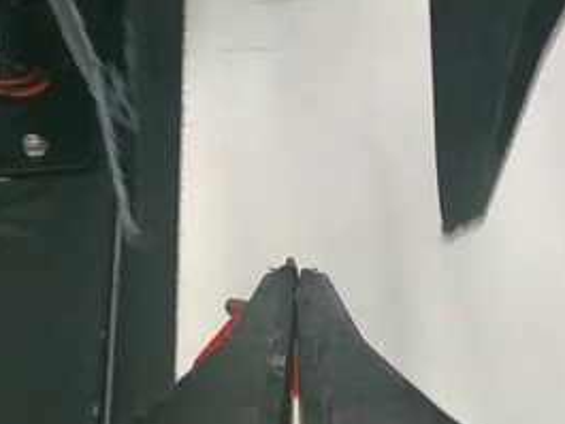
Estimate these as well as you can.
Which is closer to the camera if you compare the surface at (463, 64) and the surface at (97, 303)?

surface at (463, 64)

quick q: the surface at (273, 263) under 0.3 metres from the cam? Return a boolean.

False

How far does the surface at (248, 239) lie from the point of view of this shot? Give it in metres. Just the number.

0.46

